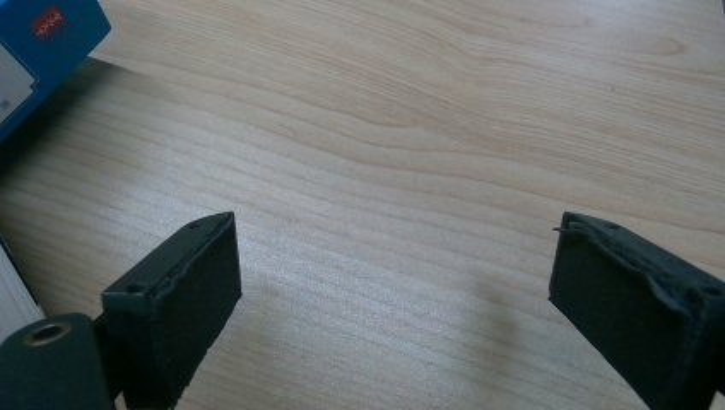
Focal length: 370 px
Can you tell if the spot at (x=530, y=192) is more than 30 cm away from the camera? Answer yes or no. Answer: No.
Distance from the blue book at pixel (x=41, y=52) to the spot at (x=365, y=359)? In cm, please. Answer: 13.7 cm.
I'd like the distance from the camera to the blue book at pixel (x=41, y=52). In cm, please. Answer: 11.5 cm.
the depth at the spot at (x=452, y=38)? In cm, please. Answer: 16.7 cm.
